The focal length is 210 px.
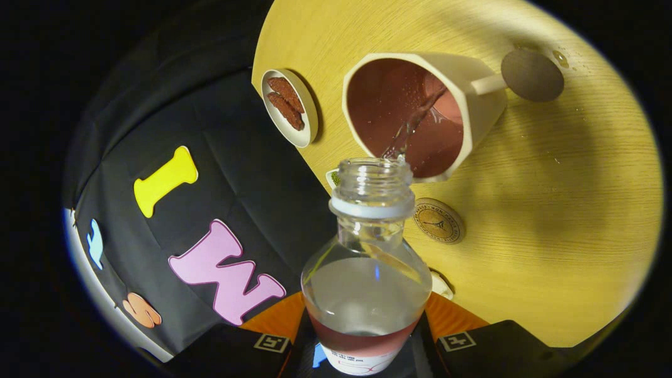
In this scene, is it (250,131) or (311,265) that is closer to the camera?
(311,265)

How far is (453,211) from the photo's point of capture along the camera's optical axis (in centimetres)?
23.0

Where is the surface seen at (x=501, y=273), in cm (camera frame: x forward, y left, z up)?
(20.4, -23.9, -14.0)

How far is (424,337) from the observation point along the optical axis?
6.3 cm

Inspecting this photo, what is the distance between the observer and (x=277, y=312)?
9.5cm

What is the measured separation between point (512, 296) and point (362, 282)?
34.6cm

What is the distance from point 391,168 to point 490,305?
0.450 meters

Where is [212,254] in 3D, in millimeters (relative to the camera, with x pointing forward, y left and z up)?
(548, 407, -225)

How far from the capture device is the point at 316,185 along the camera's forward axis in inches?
26.47

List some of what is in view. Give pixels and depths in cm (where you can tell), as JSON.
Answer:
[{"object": "round brown coaster", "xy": [438, 220], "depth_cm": 26.0}, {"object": "cream cup", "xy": [422, 114]}, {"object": "dark round disc", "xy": [532, 75]}, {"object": "wooden table", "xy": [557, 221]}, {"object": "small white dish", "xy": [289, 107], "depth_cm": 37.8}, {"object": "clear plastic bottle", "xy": [367, 278]}]

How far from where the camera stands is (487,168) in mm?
157

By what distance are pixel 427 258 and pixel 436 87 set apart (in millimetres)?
370

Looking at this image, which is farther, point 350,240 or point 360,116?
point 360,116

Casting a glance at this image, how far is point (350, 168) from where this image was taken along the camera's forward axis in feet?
0.251

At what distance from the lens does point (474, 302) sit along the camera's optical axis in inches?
12.42

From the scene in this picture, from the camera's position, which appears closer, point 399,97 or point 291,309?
point 291,309

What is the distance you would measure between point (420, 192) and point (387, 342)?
232 millimetres

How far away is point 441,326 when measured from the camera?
0.222ft
